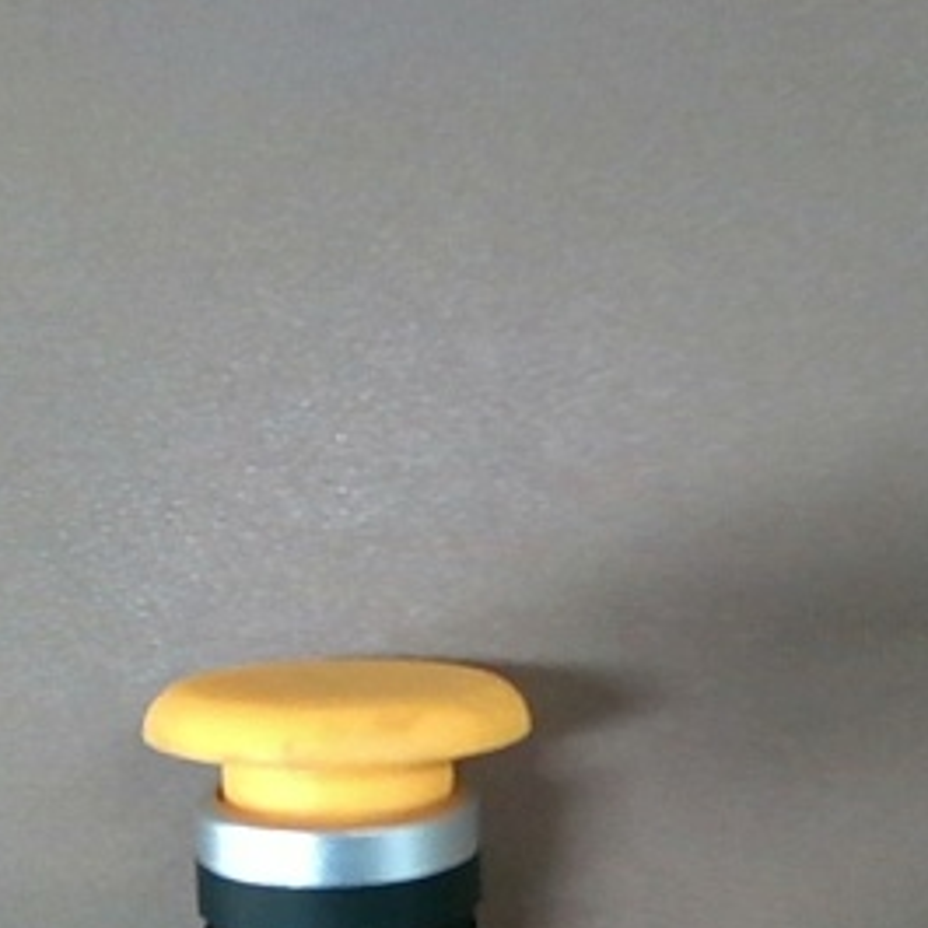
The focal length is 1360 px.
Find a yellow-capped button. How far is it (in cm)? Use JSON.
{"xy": [323, 744], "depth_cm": 13.1}
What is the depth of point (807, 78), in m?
0.143
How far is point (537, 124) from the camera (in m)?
0.151
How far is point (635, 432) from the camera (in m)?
0.151
